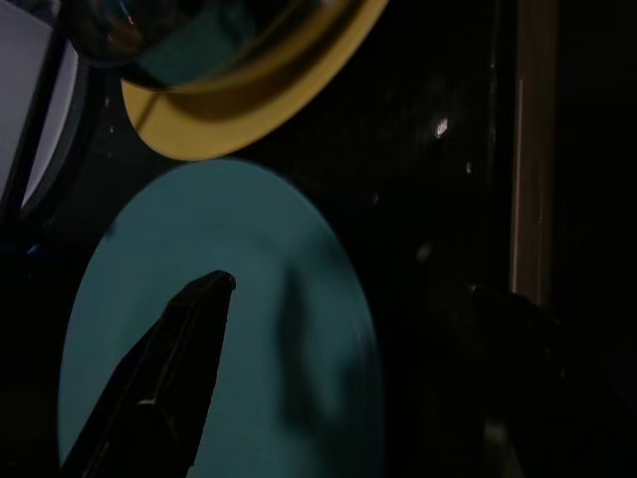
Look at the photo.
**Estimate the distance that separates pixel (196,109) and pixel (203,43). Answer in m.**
~0.093 metres.

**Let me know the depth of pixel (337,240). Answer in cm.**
~13.9 centimetres.

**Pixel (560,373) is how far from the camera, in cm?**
~7.0 centimetres.

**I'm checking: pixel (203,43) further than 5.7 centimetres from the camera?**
Yep.

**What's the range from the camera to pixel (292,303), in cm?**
~15.8 centimetres.

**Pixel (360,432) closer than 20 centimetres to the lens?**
Yep.

